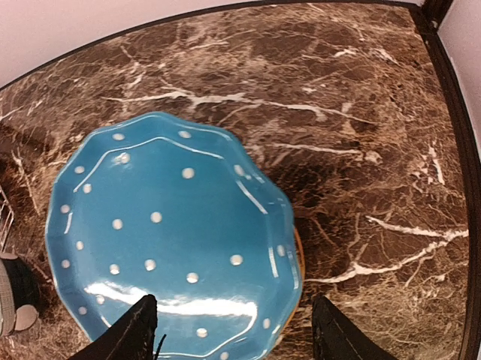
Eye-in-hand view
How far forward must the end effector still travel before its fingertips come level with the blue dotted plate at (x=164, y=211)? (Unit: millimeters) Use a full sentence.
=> Depth-wise, along the approach, the blue dotted plate lies in front of the fingers by 80 mm.
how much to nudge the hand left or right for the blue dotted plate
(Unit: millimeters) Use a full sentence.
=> Taken left-right from the claw, the blue dotted plate is located 47 mm left.
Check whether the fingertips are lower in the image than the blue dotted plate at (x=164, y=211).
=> Yes.
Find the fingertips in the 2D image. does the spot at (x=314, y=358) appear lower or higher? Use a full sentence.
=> The spot at (x=314, y=358) is lower in the 2D image.
